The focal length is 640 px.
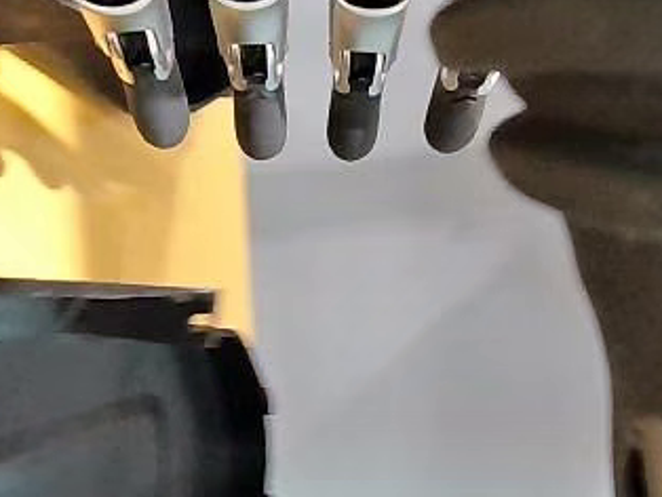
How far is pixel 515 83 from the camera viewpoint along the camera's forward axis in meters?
0.065

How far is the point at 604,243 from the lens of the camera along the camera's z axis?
6.2 centimetres

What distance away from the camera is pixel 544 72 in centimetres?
6.0

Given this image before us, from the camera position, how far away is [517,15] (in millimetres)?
58

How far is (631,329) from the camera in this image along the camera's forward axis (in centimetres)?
6.4

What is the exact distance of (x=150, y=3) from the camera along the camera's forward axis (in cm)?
11.5

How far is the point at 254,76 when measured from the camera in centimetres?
14.9

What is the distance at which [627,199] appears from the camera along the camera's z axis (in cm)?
5.6

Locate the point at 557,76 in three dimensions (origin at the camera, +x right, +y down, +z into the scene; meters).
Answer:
(0.021, -0.016, 0.060)

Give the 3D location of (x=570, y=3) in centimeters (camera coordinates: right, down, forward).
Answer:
(2.0, -2.0, 5.3)

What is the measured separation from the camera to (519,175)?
0.219 feet
